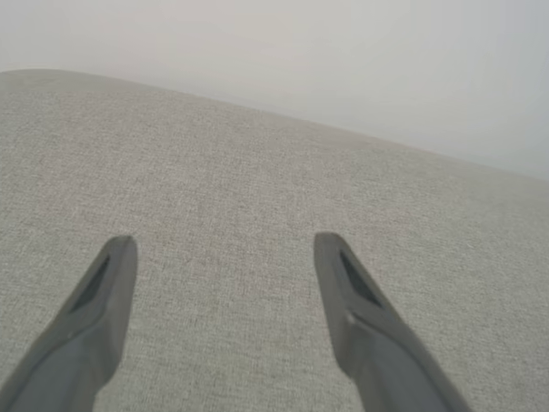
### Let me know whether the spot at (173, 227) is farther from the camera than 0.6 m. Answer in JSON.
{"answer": false}

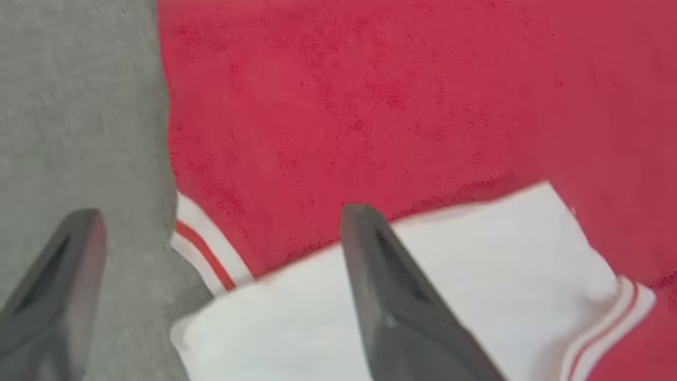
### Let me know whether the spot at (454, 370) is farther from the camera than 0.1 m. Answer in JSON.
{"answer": false}

